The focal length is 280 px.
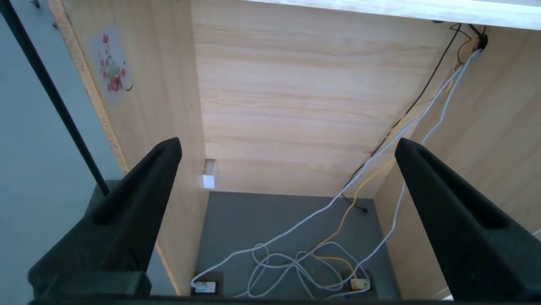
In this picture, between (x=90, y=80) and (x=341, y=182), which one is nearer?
(x=90, y=80)

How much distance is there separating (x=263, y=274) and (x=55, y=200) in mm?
883

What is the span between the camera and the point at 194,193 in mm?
905

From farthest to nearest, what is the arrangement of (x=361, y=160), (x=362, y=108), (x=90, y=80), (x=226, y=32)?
(x=361, y=160), (x=362, y=108), (x=226, y=32), (x=90, y=80)

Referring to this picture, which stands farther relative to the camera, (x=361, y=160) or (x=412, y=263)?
(x=361, y=160)

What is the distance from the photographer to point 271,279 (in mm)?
1022

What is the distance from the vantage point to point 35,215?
1.12 meters

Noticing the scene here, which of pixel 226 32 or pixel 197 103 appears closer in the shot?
pixel 226 32

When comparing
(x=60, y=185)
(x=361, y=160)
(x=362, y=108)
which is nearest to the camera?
(x=362, y=108)

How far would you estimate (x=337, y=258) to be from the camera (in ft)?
3.55

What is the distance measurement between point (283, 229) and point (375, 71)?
660 millimetres

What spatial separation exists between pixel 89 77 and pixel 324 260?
97.8 centimetres

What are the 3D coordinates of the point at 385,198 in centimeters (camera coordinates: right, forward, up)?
(46.6, 116.8, -15.5)

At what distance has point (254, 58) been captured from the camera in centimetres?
79.0

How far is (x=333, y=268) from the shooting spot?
1.06m

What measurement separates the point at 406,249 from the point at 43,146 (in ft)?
5.26

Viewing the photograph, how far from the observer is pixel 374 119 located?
0.95 metres

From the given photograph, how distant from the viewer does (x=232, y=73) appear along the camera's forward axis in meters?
0.82

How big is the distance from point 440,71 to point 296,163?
550 mm

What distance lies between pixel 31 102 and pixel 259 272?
4.638 ft

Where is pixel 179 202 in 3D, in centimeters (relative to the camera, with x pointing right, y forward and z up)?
(-22.8, 71.8, -10.4)

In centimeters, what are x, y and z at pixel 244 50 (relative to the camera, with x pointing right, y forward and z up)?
(-7.0, 77.1, 29.7)

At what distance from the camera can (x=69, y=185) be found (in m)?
1.23
